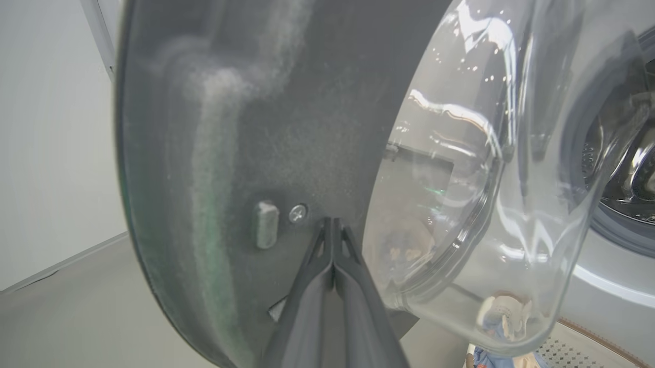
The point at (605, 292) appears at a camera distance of 37.5 cm.
